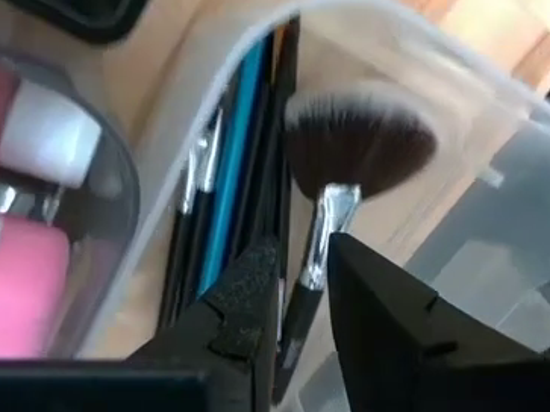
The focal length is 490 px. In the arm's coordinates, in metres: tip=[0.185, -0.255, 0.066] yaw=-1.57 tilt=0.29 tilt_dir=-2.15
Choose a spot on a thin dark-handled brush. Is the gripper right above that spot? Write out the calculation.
Thin dark-handled brush: at (359, 138)
Spot straight below the gripper: (239, 132)
Gap right in the image ~ 0.040 m
Gap up in the image ~ -0.003 m
Image right, in the arm's axes = (cos(yaw), sin(yaw)) = (cos(-1.57), sin(-1.57)) = (0.001, -1.000)
Image up, in the arm's axes = (-sin(yaw), cos(yaw)) = (1.000, 0.001)
Move = gap right * image right + gap up * image up = 0.040 * (0.001, -1.000) + (-0.003) * (1.000, 0.001) = (-0.003, -0.040) m
New position = tip + move = (0.185, -0.255) + (-0.003, -0.040) = (0.182, -0.295) m
Length of the move = sqrt((-0.003)**2 + (-0.040)**2) = 0.040 m
Lined up (within 0.02 m)? 0.040 >= 0.02, so no
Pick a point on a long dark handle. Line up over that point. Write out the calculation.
Long dark handle: at (305, 299)
Spot straight below the gripper: (239, 132)
Gap right in the image ~ 0.023 m
Gap up in the image ~ -0.071 m
Image right, in the arm's axes = (cos(yaw), sin(yaw)) = (cos(-1.57), sin(-1.57)) = (0.001, -1.000)
Image up, in the arm's axes = (-sin(yaw), cos(yaw)) = (1.000, 0.001)
Move = gap right * image right + gap up * image up = 0.023 * (0.001, -1.000) + (-0.071) * (1.000, 0.001) = (-0.071, -0.023) m
New position = tip + move = (0.185, -0.255) + (-0.071, -0.023) = (0.114, -0.278) m
Length of the move = sqrt((-0.071)**2 + (-0.023)**2) = 0.075 m
Lined up to begin with (within 0.02 m)? 0.075 >= 0.02, so no
